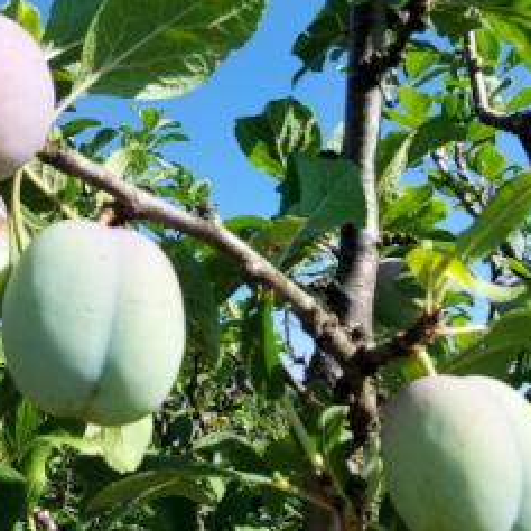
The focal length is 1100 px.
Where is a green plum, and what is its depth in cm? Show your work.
Position in the image: (92, 323)
Endpoints: (77, 220), (108, 426)
Size in the image = sqrt((108 - 77)^2 + (426 - 220)^2) = 208 px
Physical size: about 4.7 cm
Depth = focal length * physical size / size in the image = 1100 * 4.7 / 208 = 24.9 cm
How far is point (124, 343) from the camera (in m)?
0.250
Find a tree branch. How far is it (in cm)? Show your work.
Position in the image: (213, 240)
Endpoints: (48, 144), (357, 343)
Size in the image = sqrt((357 - 48)^2 + (343 - 144)^2) = 368 px
Physical size: about 9.2 cm
Depth = focal length * physical size / size in the image = 1100 * 9.2 / 368 = 27.5 cm
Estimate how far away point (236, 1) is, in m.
0.267
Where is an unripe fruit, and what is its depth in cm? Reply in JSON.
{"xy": [473, 473], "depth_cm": 26.9}
